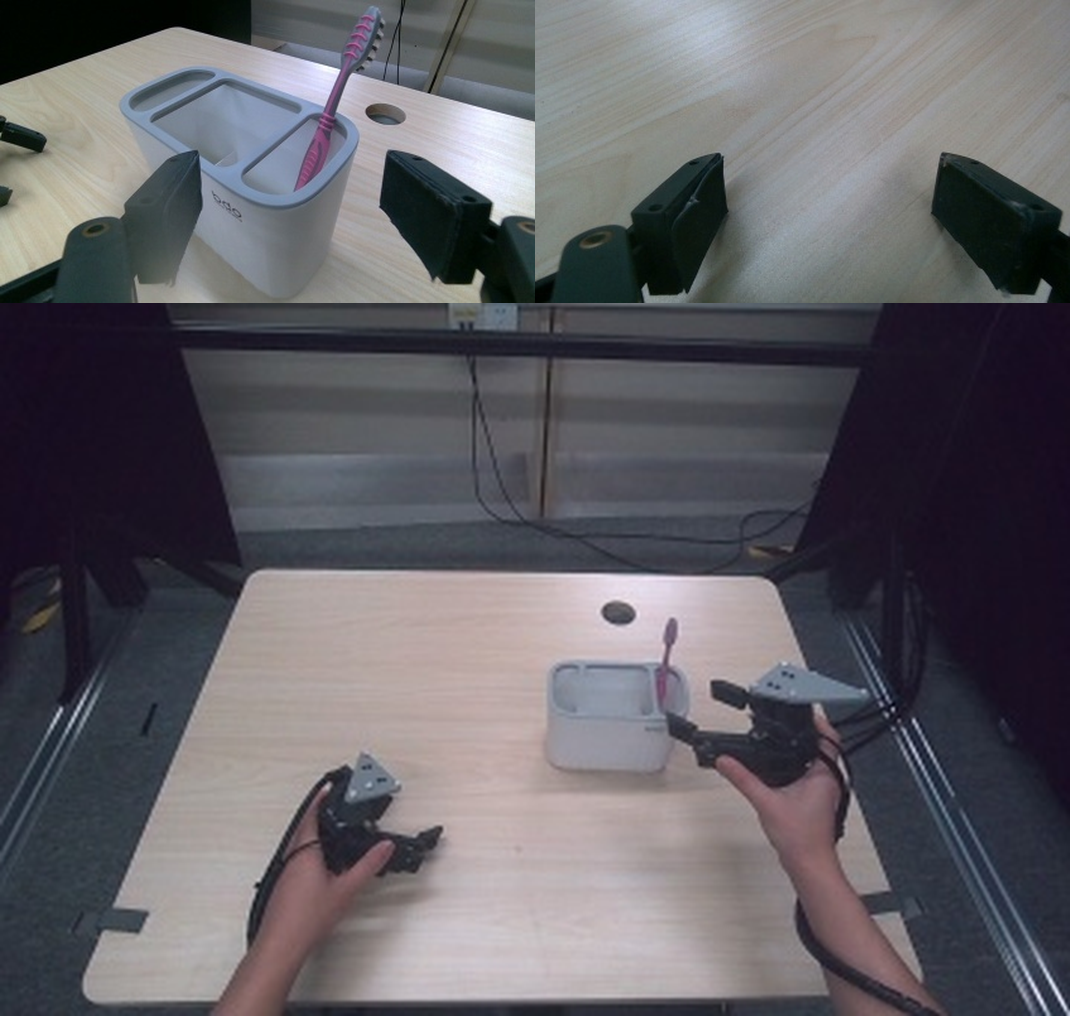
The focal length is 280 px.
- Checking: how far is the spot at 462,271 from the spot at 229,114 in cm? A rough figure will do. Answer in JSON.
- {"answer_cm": 18}
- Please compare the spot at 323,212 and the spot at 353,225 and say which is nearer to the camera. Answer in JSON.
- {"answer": "spot at 323,212"}
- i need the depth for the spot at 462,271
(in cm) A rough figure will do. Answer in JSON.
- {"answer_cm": 7}
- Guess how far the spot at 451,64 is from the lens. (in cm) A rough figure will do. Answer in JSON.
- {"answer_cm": 123}
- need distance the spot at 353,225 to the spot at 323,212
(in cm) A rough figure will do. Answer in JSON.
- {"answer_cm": 11}
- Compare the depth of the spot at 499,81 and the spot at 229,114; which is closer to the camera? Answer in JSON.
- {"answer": "spot at 229,114"}
